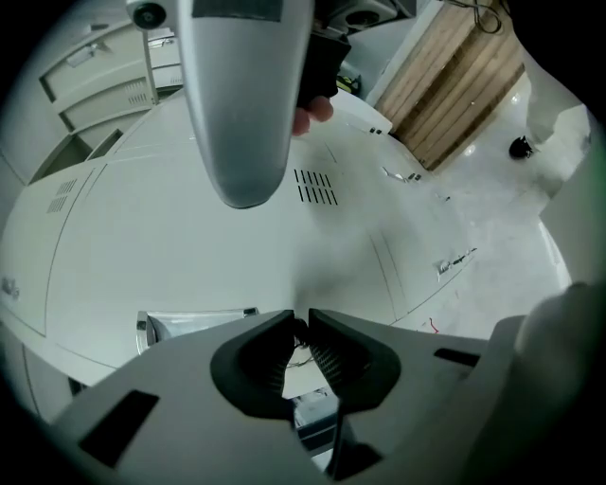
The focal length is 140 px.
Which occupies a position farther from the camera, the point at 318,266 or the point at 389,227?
the point at 389,227

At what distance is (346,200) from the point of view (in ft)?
0.75

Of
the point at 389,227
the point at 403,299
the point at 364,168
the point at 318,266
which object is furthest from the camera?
the point at 364,168

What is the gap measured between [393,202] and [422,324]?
26.6 centimetres

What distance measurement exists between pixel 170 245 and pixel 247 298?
0.09 meters

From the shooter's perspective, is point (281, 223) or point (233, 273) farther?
point (281, 223)

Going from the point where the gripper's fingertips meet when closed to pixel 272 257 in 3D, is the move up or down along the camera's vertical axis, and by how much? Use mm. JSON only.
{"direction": "up", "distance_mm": 36}

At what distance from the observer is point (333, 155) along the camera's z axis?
29.1 centimetres

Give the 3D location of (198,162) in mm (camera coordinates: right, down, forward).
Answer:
(-146, -109, 160)

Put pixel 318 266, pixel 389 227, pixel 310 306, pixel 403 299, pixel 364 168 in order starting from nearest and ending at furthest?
1. pixel 310 306
2. pixel 318 266
3. pixel 403 299
4. pixel 389 227
5. pixel 364 168

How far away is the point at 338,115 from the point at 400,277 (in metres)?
0.71

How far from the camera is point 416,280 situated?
0.703ft

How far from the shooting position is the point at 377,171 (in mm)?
351

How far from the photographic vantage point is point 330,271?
160 mm

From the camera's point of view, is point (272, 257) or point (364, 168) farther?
point (364, 168)

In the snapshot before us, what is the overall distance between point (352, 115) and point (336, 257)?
2.940 ft

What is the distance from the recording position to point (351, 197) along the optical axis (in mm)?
239

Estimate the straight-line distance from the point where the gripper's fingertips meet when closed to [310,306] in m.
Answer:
0.03

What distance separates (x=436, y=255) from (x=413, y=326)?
237 mm

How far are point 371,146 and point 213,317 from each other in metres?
0.65

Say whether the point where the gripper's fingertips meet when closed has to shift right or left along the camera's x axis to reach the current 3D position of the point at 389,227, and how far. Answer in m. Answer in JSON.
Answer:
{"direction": "right", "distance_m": 0.158}

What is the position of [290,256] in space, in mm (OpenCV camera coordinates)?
(-13, 17, 150)

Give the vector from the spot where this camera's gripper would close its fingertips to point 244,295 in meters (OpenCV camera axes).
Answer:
(-0.059, -0.004, 0.009)

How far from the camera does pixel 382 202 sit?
0.914ft

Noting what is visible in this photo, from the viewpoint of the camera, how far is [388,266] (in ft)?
0.66

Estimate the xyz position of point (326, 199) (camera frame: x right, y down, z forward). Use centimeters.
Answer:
(3.6, -6.2, 21.1)

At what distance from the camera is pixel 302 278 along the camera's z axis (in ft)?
0.47
